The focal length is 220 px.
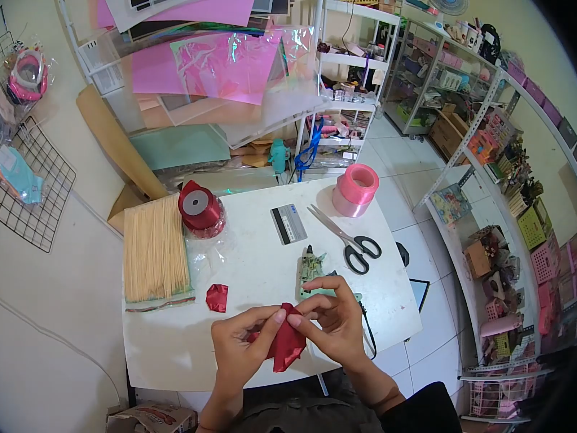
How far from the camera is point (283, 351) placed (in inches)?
8.11

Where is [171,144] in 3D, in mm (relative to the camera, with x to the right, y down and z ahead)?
(-582, -362, 964)

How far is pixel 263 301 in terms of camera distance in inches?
14.80

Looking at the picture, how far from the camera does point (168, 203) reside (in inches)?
17.21

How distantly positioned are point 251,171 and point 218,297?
108.8cm

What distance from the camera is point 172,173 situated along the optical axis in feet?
4.123

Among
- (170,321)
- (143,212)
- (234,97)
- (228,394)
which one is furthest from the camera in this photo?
(234,97)

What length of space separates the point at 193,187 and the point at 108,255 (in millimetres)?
707

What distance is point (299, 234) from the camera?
0.443 meters

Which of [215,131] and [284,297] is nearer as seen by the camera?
[284,297]

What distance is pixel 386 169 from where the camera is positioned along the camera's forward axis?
1.469 m

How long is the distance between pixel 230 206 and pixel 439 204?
1.219 m

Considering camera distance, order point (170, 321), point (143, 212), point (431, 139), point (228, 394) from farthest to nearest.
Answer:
point (431, 139)
point (143, 212)
point (170, 321)
point (228, 394)

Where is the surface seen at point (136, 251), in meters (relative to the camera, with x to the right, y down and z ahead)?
(-0.304, 0.074, 0.369)

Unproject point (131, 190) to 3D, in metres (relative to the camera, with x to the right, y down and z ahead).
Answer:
(-0.852, -0.140, 0.988)

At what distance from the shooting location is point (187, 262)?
382 mm

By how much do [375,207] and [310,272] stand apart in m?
0.226

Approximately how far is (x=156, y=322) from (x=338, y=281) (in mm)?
337

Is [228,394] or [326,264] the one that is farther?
[326,264]

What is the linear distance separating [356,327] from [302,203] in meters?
0.308

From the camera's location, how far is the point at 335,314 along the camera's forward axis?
0.758 ft

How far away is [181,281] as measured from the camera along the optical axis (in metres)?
0.362

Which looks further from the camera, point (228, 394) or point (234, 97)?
point (234, 97)
